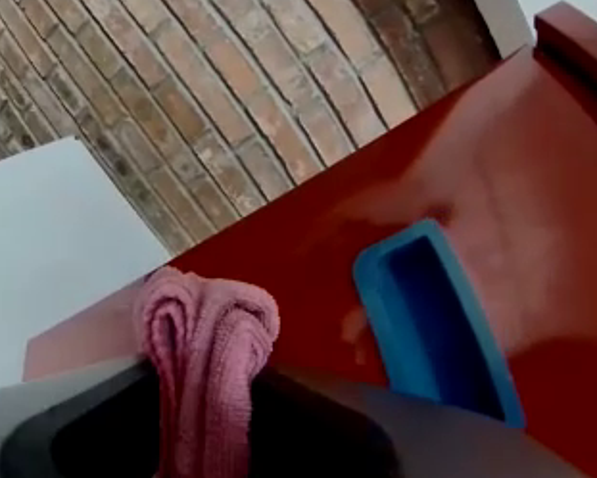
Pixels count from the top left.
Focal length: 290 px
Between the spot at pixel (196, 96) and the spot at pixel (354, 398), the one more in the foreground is the spot at pixel (354, 398).
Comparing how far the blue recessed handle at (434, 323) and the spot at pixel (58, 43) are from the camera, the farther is the spot at pixel (58, 43).
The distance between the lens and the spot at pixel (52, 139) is 43.6 centimetres.
